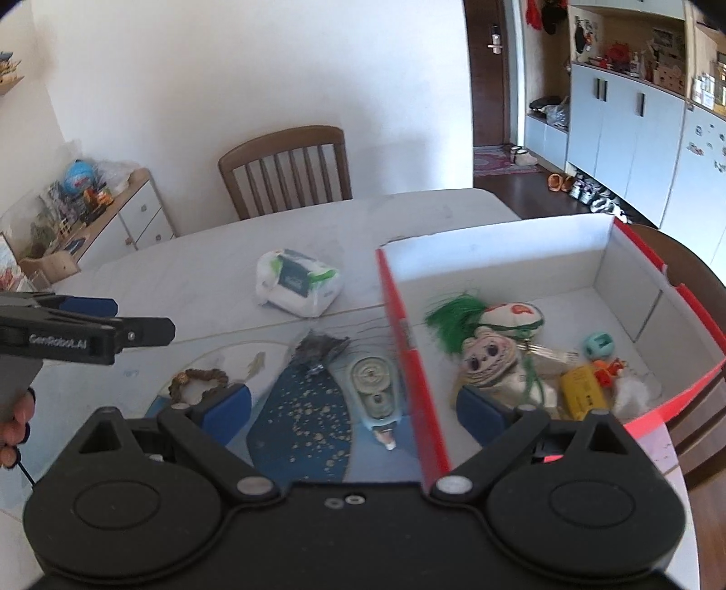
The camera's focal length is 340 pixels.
(1) Please verify whether the lens is less than 20 centimetres from the tissue pack at pixel 297,281. (yes/no)
Solution: No
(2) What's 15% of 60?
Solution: 15% of 60 is 9.
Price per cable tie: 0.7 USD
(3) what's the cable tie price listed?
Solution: 0.7 USD each
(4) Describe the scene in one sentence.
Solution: A black gripper with blue pads faces a light-coloured table in a home, with assorted small items on it and a container of toys and odds and ends on the right.
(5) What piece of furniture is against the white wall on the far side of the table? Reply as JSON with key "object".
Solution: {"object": "wooden chair"}
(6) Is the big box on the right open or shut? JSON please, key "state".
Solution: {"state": "open"}
(7) From this vantage point, how far off is the spot at pixel 625,449 in cm? Answer in a sentence.
Solution: From the viewpoint of this photo, the spot at pixel 625,449 is 5.9 centimetres away.
